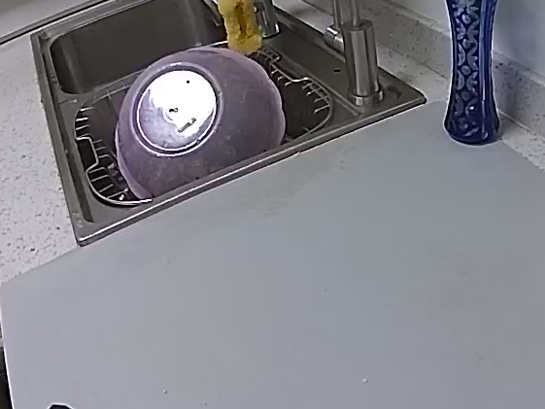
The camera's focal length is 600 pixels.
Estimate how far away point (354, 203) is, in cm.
53.3
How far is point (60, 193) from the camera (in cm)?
60.8
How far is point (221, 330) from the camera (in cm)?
44.3
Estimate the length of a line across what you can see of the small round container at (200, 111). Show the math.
True size ≈ 19.3 cm
Opposite edges: (116, 147), (272, 80)
Size in the image = √((272 - 116)² + (147 - 80)²) = 170 px
